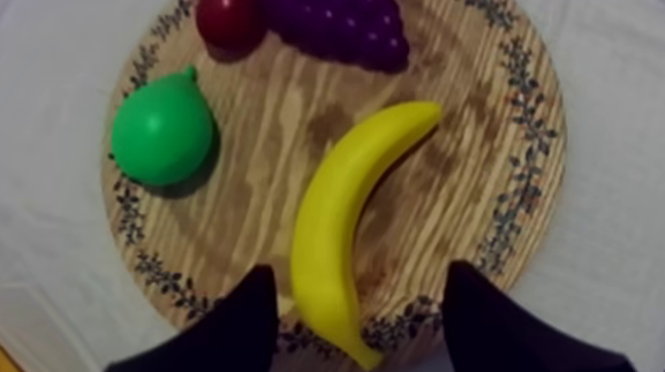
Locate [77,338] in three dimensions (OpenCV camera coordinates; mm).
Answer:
(-209, 122, 305)

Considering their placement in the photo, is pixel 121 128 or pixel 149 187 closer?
pixel 121 128

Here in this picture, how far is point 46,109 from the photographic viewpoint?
1.188 ft

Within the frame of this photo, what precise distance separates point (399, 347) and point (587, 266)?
128 mm

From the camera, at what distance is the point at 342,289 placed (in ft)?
0.775

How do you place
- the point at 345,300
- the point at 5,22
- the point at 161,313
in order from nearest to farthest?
1. the point at 345,300
2. the point at 161,313
3. the point at 5,22

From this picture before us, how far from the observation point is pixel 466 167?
0.897 ft

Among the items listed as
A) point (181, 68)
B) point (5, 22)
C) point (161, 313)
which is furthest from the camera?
point (5, 22)

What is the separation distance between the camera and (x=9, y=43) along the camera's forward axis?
399 mm

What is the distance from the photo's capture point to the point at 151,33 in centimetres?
34.2

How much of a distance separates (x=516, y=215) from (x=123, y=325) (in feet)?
0.939

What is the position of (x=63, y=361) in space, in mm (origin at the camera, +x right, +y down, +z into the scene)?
(-228, 145, 305)

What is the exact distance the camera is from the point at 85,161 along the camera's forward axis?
1.104 feet

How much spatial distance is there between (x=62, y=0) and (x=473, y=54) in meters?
0.425

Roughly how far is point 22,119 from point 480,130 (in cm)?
42.2

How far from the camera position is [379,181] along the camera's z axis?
0.286 meters

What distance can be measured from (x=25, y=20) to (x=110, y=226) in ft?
1.017

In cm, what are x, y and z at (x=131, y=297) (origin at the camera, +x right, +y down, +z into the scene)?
(-15.0, 8.2, 30.1)

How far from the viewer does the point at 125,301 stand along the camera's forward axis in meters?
0.301

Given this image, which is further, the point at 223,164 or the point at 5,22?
the point at 5,22

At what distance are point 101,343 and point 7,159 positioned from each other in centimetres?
22.1

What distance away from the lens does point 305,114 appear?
0.307 m

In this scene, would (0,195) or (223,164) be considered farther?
(0,195)
